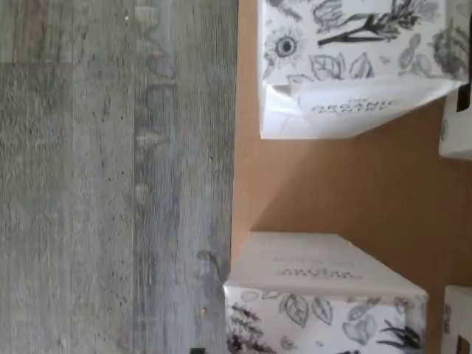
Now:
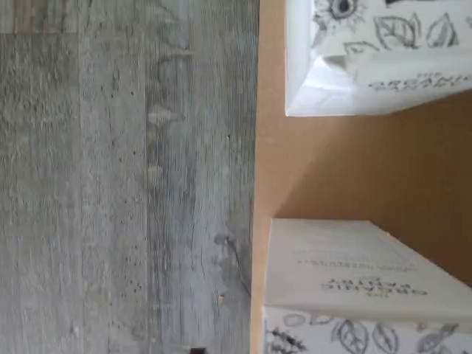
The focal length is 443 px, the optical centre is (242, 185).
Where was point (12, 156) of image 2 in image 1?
[7, 176]
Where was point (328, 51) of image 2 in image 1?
[275, 81]
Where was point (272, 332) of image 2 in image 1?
[232, 307]
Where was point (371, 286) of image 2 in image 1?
[317, 273]
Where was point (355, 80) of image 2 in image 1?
[299, 104]
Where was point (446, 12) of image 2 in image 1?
[364, 52]
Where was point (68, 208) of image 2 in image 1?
[59, 225]
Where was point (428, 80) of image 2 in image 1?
[359, 104]
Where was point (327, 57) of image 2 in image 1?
[275, 86]
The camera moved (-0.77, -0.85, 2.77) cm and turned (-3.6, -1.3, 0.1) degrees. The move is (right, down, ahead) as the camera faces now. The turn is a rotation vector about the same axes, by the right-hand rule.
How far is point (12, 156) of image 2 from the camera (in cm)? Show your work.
Match in image 1: (7, 176)
Lens distortion: small
Corrected for the turn = (7, 176) rotated by (3.6, 1.3, -0.1) degrees = (19, 149)
Shift in x = 19 - 12 = 7 px, too small to triangulate
Estimated depth ≈ 37.4 cm
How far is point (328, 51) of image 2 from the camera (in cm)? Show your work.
Match in image 1: (275, 81)
Lens distortion: small
Corrected for the turn = (275, 81) rotated by (3.6, 1.3, -0.1) degrees = (286, 51)
Shift in x = 286 - 328 = -42 px
Pixels from centre = 286 - 242 = 44 px
Depth = (focal length * move right - pixels from centre * move ahead) / shift = (443 * (-0.77) - 44 * 2.77) / (-42) = (-341.11 - 121.88) / (-42) = -462.99 / (-42) = 11.0 cm
